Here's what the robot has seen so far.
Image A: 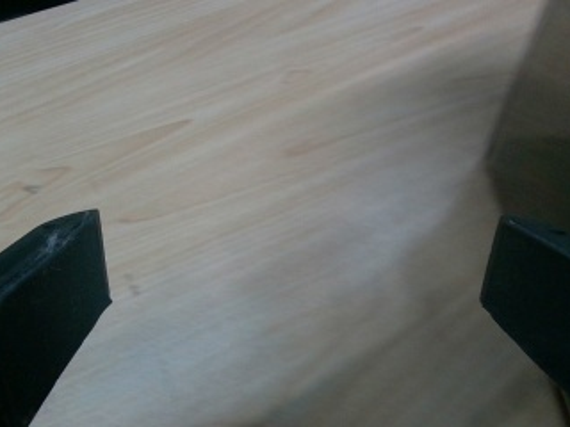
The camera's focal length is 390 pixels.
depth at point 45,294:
0.07 m
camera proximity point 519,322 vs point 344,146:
point 519,322
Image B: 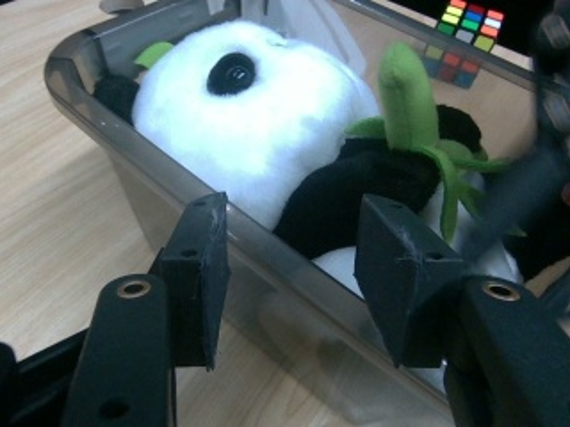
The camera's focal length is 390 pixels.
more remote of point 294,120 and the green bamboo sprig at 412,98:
point 294,120
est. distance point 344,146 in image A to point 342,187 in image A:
0.03 m
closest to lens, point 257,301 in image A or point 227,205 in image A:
point 257,301 in image A
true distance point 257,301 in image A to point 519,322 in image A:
0.10 m
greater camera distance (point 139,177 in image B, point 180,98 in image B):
point 180,98 in image B
